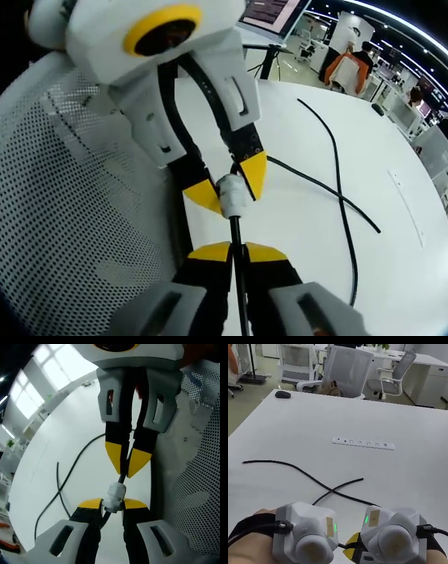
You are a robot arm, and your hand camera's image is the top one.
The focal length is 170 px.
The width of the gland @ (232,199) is 2.1cm.
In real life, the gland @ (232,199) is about 3.2cm long.
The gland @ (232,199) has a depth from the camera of 11.8cm.
